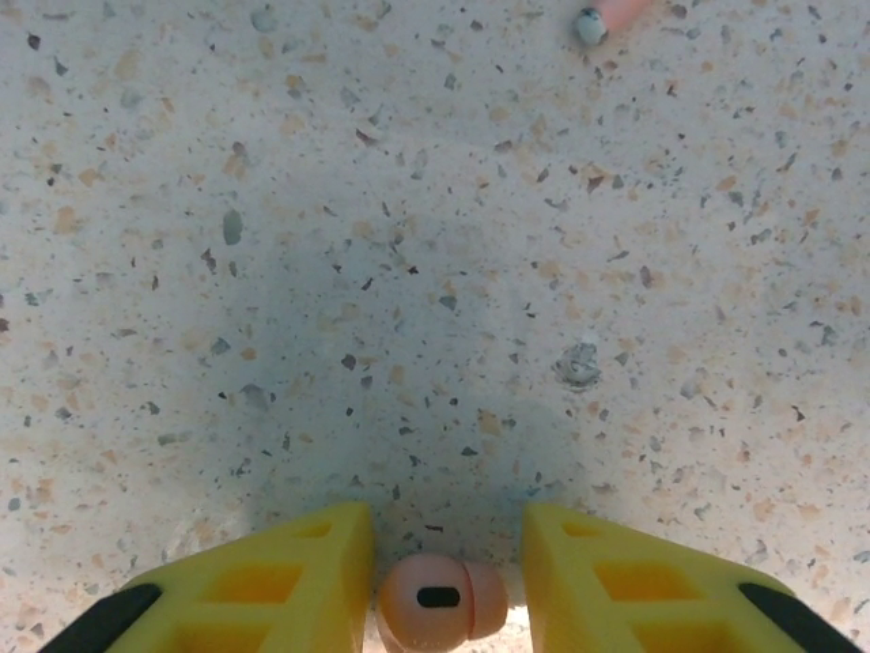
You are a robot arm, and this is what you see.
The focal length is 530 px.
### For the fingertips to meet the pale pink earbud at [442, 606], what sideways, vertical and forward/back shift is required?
Left 0.0 cm, then down 0.7 cm, then back 1.0 cm

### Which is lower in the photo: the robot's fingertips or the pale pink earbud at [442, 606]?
The pale pink earbud at [442, 606]

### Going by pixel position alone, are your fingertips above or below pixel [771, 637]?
Above

